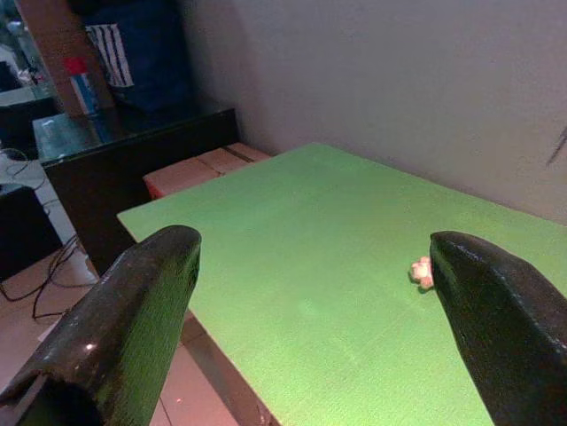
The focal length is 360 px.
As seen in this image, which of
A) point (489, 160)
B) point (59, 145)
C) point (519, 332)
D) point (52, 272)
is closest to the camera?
point (519, 332)

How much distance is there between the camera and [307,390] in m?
0.306

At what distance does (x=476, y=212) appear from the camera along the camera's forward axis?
1.688 feet

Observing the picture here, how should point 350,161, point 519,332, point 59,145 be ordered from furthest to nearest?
point 59,145
point 350,161
point 519,332

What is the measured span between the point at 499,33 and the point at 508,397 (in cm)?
51.0

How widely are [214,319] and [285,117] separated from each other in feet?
1.929

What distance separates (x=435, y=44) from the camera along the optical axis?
0.512 metres

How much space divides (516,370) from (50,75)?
122.7cm

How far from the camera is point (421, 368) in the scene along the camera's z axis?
0.317 m

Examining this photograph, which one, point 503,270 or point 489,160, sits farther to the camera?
point 489,160

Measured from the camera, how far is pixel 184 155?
3.145 ft

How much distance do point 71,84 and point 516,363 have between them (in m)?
1.229

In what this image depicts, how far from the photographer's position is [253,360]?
33.3 cm

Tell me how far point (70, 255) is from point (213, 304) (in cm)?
111.0

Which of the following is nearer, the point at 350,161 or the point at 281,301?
the point at 281,301

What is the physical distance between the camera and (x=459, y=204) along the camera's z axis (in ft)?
1.755

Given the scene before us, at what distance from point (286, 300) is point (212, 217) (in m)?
0.209

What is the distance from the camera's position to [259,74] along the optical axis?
0.861 metres

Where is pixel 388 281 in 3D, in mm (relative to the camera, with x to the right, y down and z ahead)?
(117, 77, 409)

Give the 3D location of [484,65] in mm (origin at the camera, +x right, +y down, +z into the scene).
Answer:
(263, -198, 472)

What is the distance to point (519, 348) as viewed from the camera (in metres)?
0.065

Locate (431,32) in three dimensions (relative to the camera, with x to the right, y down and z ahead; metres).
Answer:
(0.208, -0.261, 0.509)

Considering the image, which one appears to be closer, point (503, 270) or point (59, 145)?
point (503, 270)
